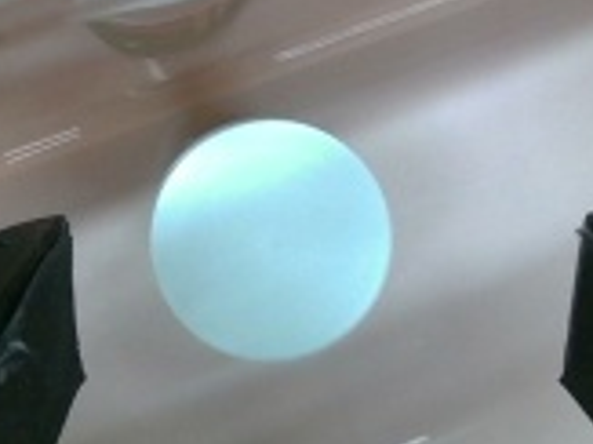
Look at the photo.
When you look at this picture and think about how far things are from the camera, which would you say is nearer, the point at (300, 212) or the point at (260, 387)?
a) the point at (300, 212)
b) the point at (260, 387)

a)

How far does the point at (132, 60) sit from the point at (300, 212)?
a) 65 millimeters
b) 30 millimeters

a)

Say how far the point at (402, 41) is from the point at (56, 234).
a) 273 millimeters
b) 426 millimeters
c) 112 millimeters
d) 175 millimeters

c)

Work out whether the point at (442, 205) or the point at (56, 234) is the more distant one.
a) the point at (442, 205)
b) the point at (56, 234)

a)

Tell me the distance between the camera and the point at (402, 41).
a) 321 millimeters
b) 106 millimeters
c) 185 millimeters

c)

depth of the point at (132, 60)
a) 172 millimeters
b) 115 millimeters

a)

